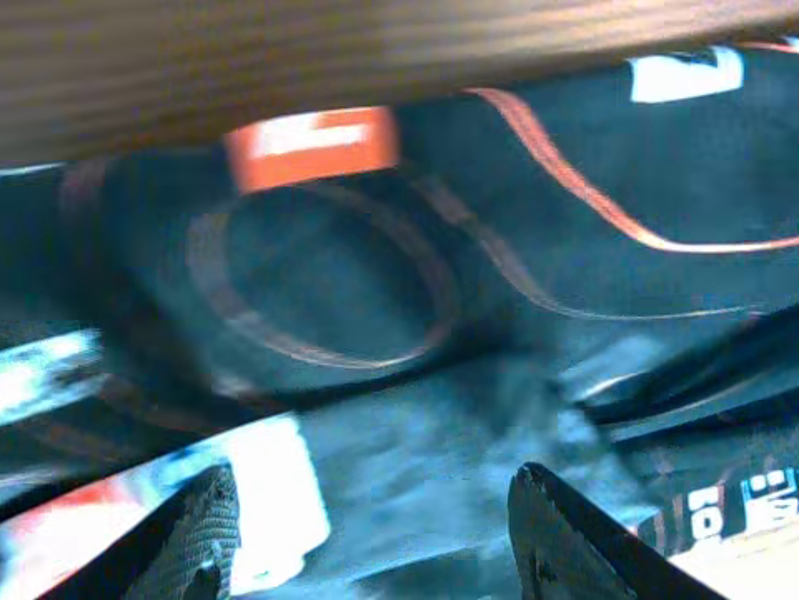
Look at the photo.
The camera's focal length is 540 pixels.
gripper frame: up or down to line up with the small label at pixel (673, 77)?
Up
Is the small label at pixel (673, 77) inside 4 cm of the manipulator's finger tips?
No
